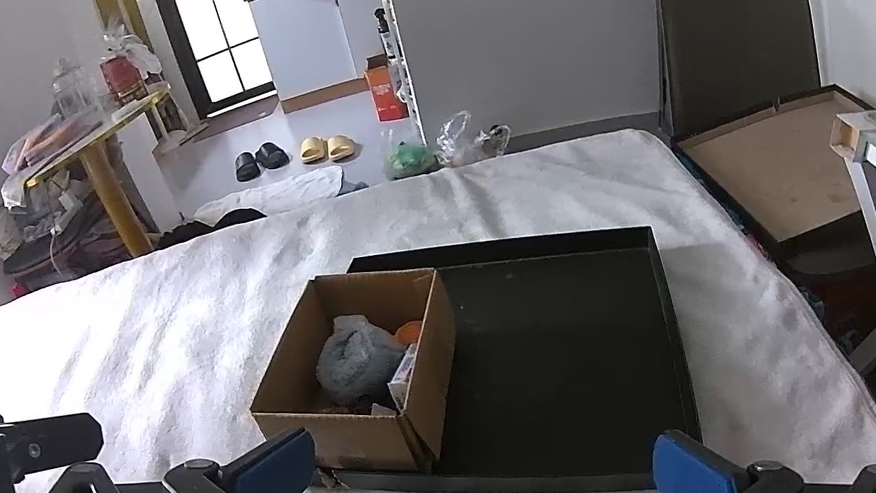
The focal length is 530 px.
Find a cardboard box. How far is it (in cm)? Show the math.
Position in the image: (391, 299)
Edge pixels: (273, 354), (449, 377)
Size in pixels = √((449 - 273)² + (377 - 354)²) = 177 px
Physical size ≈ 17.8 cm
Distance from the camera = focal length × physical size / size in pixels = 530 × 17.8 / 177 = 53.3 cm
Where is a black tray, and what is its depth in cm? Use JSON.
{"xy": [568, 363], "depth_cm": 55.0}
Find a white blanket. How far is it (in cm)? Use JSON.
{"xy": [158, 344], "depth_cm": 71.3}
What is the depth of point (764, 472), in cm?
8.2
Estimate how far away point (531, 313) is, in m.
0.614
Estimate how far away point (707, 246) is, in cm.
64.4
